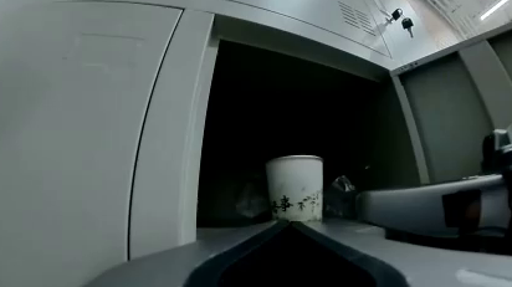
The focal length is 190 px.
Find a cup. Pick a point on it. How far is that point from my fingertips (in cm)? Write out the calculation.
Where the fingertips would meet: at (295, 213), depth: about 11.0 cm
Cup: at (295, 186), depth: about 19.5 cm
Forward = object depth - fingertip depth = 19.5 - 11.0 = 8.5 cm
Right of the fingertips: about 0.6 cm
Down from the fingertips: about 1.0 cm
Distance = sqrt(forward^2 + right^2 + down^2) = sqrt(8.5^2 + 0.6^2 + 1.0^2) = 8.6 cm
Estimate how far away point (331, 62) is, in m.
0.23
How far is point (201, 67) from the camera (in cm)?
15.3
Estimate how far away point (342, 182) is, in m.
0.26
